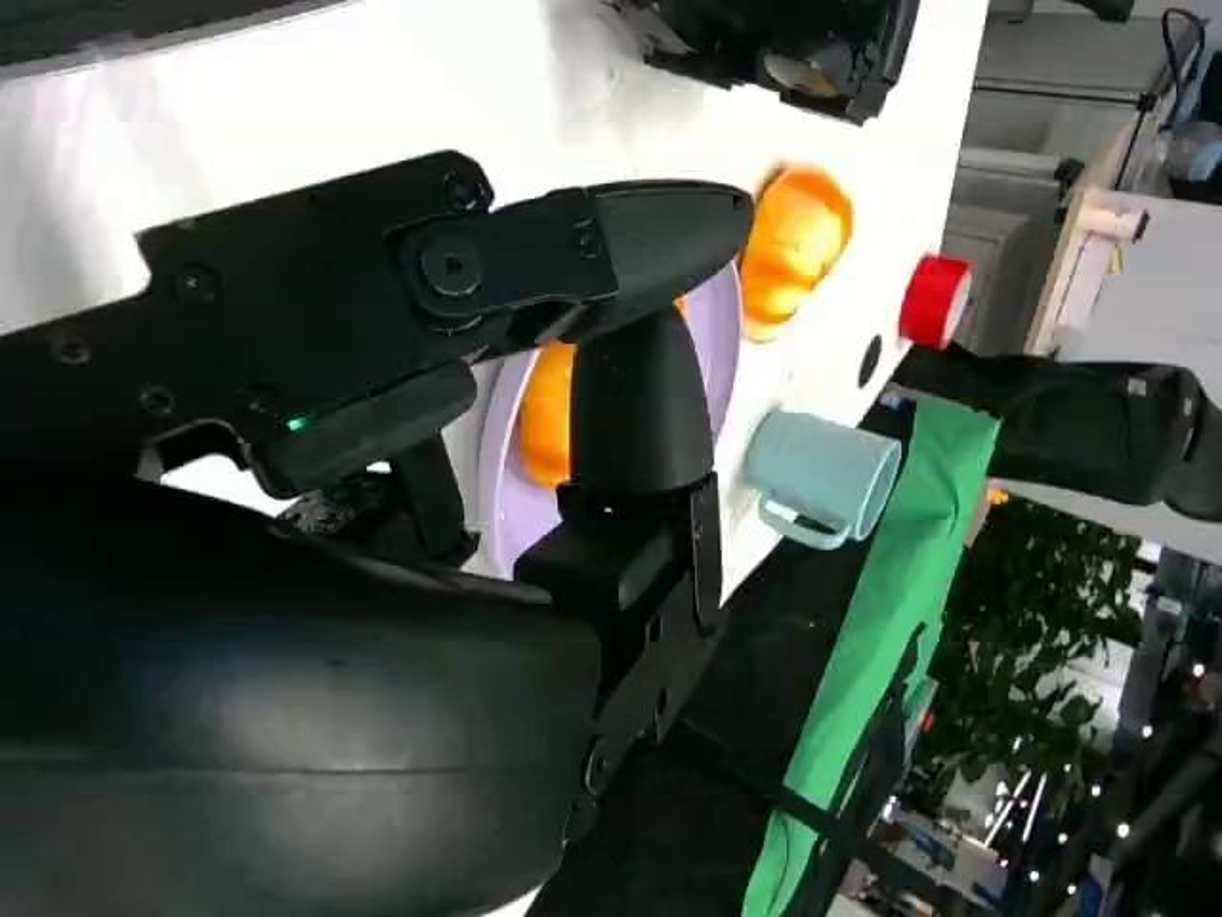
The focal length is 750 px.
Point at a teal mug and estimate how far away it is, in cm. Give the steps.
Pixel: (812, 467)
Edges: (747, 461), (886, 503)
Size in the image = sqrt((886 - 747)**2 + (503 - 461)**2) = 145 px
True size ~ 11.3 cm
Depth = focal length * true size / size in the image = 750 * 11.3 / 145 = 58.4 cm
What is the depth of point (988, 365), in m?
1.395
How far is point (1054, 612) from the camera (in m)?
3.785
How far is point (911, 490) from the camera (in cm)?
109.2
